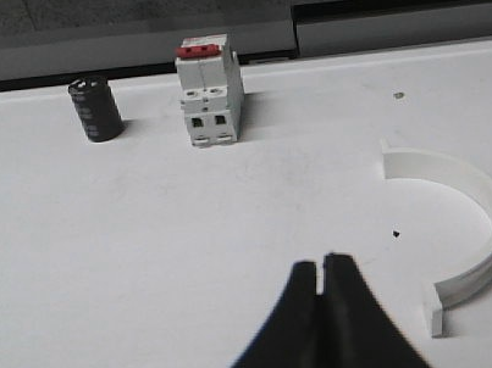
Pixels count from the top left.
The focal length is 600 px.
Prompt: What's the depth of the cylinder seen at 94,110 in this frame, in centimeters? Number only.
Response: 47.1

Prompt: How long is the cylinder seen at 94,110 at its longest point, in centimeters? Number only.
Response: 5.2

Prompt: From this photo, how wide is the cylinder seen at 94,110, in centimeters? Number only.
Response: 2.8

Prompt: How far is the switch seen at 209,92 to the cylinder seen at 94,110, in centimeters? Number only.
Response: 9.8

